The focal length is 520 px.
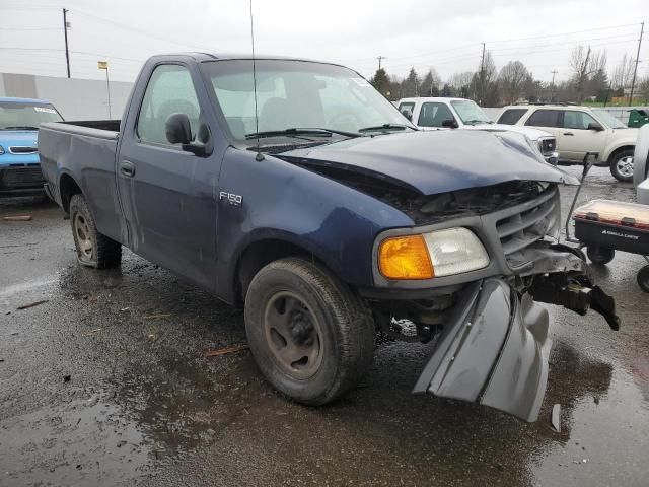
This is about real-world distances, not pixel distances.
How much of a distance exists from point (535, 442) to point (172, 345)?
2486 mm

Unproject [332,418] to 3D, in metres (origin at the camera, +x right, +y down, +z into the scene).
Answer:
(0.04, 0.97, 2.87)

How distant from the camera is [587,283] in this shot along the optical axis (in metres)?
3.38

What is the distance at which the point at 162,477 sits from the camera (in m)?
2.43

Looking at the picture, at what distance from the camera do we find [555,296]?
332cm

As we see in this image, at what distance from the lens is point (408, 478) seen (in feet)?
7.91

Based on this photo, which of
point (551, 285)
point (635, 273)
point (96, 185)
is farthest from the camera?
point (635, 273)

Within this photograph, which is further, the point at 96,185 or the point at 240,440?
the point at 96,185

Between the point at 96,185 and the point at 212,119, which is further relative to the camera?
the point at 96,185

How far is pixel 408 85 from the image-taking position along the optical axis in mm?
66562

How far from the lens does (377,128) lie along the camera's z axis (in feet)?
12.7

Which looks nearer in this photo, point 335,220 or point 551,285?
point 335,220

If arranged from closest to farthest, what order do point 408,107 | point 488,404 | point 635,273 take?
point 488,404, point 635,273, point 408,107

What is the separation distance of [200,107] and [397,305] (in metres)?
1.88

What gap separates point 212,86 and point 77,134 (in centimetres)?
214

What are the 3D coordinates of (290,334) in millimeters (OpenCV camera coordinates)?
(-195, 522, 2977)

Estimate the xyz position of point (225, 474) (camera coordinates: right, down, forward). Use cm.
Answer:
(-47, 109, 244)

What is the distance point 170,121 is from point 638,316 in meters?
4.00

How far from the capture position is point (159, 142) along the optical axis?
150 inches

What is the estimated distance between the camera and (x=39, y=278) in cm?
530

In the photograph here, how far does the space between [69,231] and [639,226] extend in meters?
6.94

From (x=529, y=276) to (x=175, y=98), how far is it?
272cm

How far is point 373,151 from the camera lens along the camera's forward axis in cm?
288
